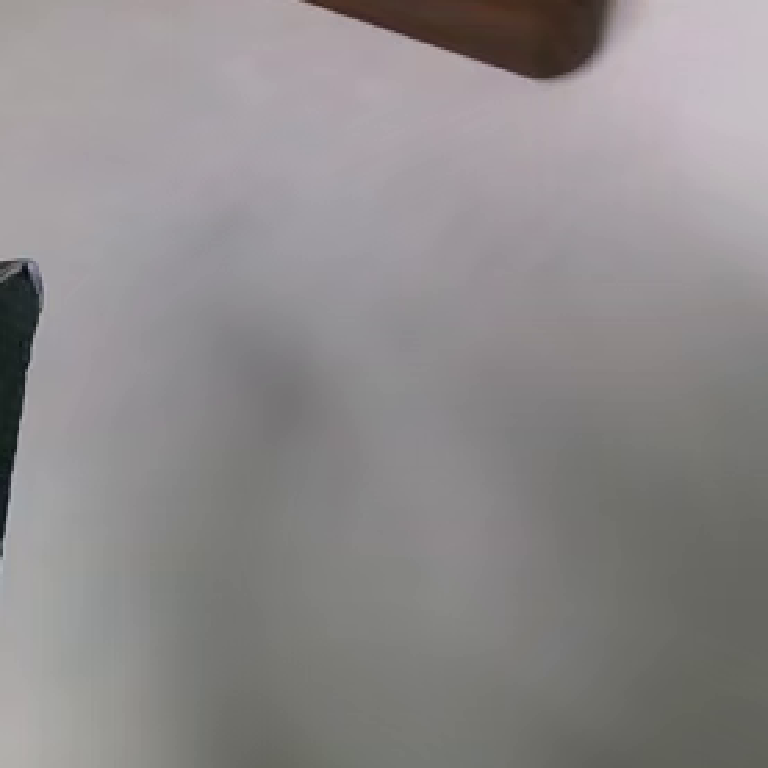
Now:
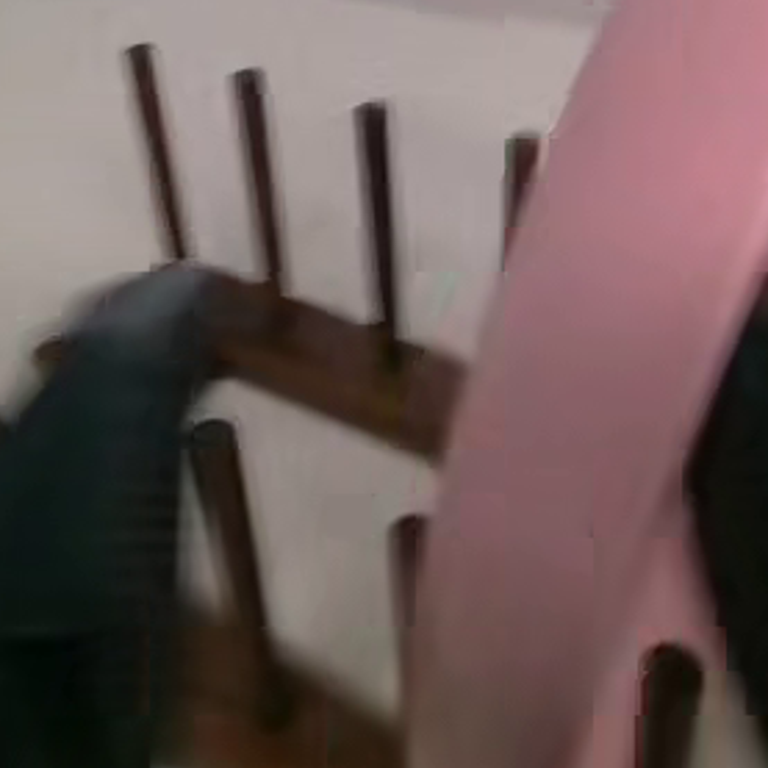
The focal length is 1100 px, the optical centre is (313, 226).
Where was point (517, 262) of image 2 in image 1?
moved
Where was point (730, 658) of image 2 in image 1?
on the gripper
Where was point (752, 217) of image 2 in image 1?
out of view
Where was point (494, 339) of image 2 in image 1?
moved
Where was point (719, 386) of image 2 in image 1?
on the gripper
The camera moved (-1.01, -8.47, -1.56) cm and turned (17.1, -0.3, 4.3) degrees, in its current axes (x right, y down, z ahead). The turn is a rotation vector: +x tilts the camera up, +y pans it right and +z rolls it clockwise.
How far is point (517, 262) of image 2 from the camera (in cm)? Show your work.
In image 1: it moved, so can't triangulate
Depth by eye: about 8.3 cm
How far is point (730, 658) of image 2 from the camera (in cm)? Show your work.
In image 1: it moves with the camera, so can't triangulate
Depth by eye: about 7.4 cm
